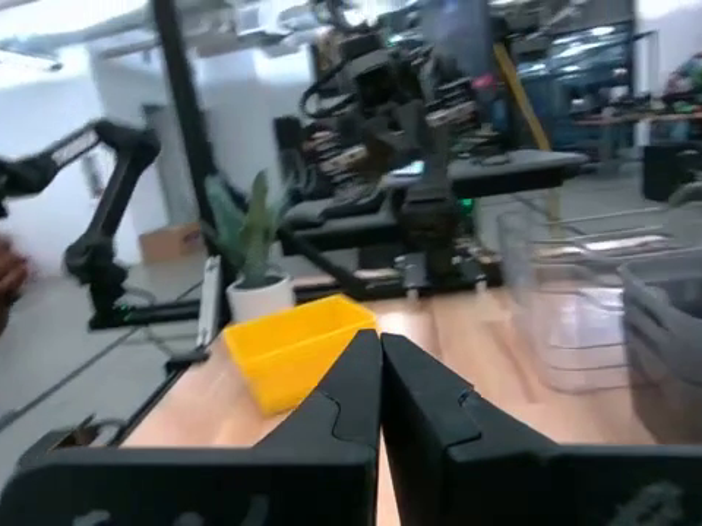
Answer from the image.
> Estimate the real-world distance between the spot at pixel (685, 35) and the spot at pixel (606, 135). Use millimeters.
1000 mm
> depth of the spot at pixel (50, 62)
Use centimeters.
423.4 cm
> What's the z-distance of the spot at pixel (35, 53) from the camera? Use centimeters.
416.2 cm
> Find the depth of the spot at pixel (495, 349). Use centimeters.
55.3 cm
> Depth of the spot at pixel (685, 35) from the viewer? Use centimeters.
429.9 cm
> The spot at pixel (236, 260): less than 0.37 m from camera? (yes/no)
no
